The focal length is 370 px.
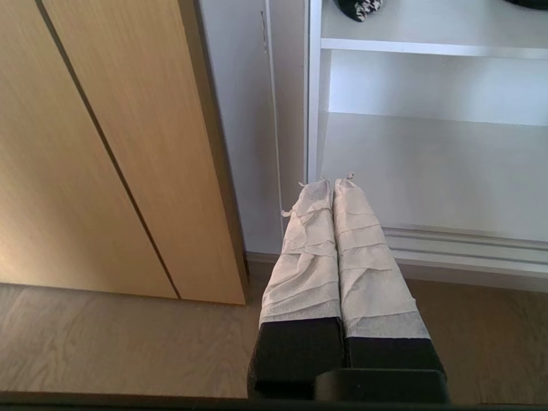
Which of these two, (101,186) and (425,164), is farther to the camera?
(425,164)

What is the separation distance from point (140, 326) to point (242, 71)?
60.3 centimetres

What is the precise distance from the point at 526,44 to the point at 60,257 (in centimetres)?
95.1

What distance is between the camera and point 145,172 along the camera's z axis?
563 millimetres

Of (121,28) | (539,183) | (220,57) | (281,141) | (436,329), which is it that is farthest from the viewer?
(539,183)

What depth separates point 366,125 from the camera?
122.5cm

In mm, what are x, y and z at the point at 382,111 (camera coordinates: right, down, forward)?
(367, -320, 1250)

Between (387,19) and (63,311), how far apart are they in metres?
0.928

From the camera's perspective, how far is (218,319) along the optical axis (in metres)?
0.833

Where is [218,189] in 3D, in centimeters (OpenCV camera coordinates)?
(-8.3, -2.4, 56.9)

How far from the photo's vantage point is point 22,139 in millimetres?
550

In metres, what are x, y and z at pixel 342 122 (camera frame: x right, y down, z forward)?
(0.232, -0.279, 1.249)

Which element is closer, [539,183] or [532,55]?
[532,55]

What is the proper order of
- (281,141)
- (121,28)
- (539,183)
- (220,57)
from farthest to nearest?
(539,183), (281,141), (220,57), (121,28)

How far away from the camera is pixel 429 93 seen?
117.3 centimetres

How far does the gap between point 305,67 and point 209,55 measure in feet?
0.443

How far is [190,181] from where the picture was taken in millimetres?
564

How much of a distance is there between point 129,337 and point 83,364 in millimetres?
100

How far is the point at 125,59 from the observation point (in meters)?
0.430

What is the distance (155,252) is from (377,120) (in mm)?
869

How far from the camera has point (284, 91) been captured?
0.573 meters

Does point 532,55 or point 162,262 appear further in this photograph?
point 162,262

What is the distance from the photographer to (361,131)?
120.5cm
